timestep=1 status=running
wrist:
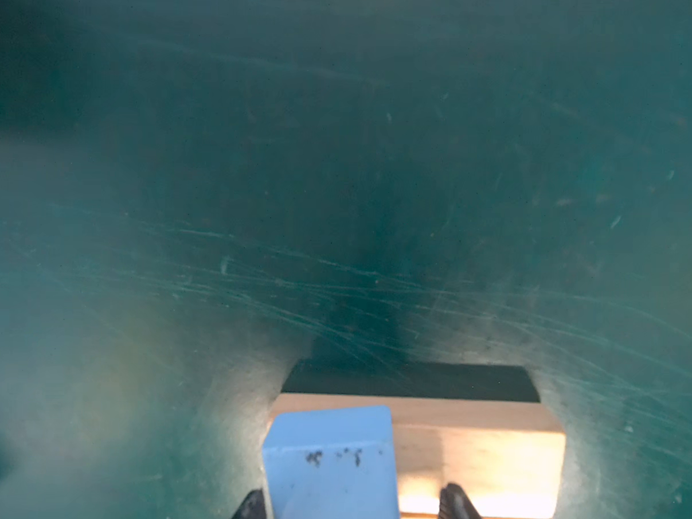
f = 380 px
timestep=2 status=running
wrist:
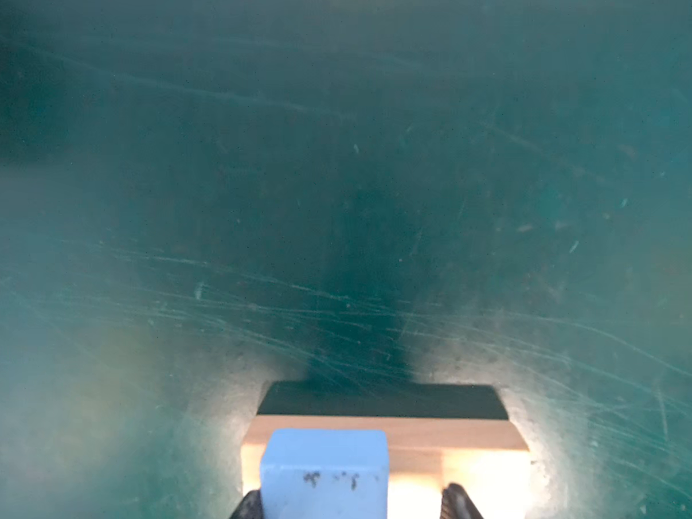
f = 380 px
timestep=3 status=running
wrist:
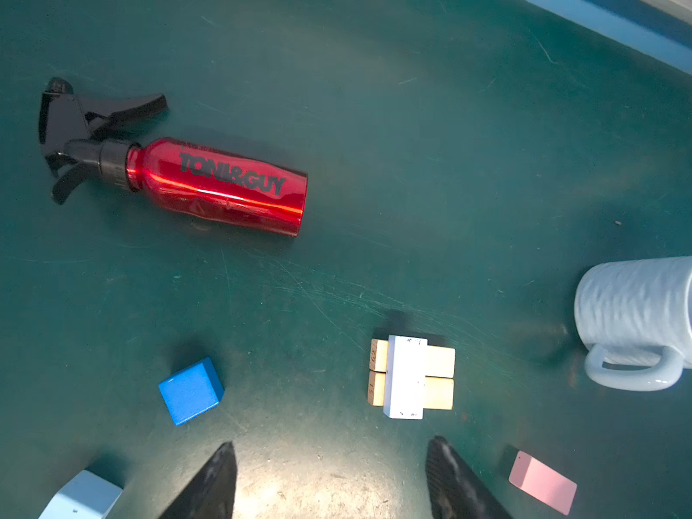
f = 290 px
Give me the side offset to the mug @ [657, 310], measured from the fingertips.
right 28 cm
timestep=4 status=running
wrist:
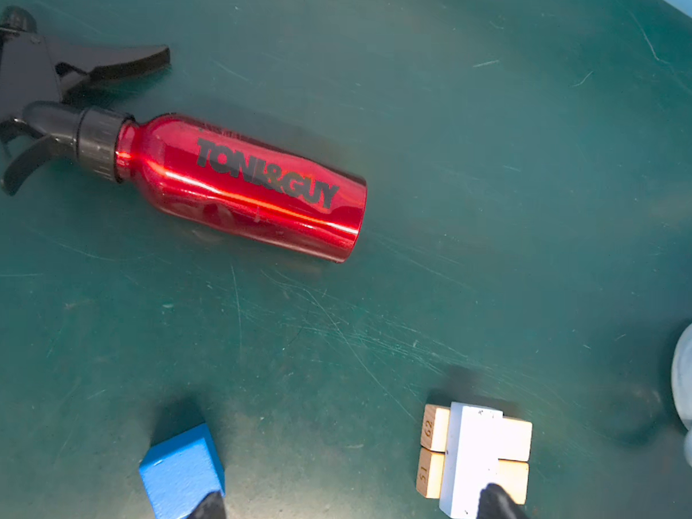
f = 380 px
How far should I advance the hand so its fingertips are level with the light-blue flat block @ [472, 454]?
around 10 cm
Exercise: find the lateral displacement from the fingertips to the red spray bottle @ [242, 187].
left 5 cm
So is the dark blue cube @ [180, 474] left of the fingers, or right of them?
left
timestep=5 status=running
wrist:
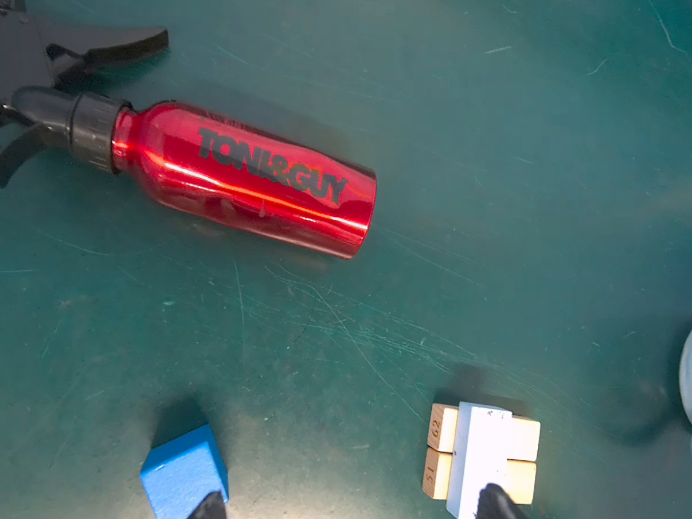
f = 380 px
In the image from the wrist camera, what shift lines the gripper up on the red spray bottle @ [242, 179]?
left 5 cm, then up 5 cm
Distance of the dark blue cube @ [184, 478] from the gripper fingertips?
around 11 cm
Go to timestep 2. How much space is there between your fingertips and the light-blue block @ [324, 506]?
around 1 cm
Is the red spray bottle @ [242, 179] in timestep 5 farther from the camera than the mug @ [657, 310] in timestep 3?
nope
